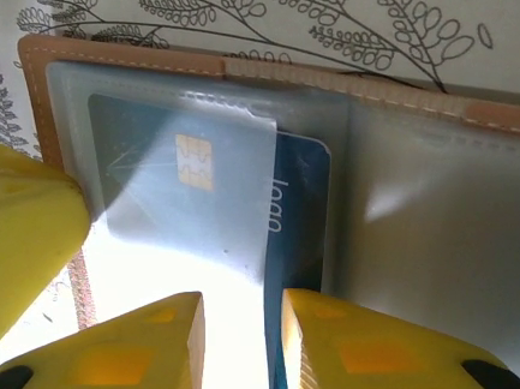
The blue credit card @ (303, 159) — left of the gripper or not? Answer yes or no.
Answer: No
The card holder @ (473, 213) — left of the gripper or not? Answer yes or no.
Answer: No
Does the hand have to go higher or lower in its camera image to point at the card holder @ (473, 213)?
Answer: up
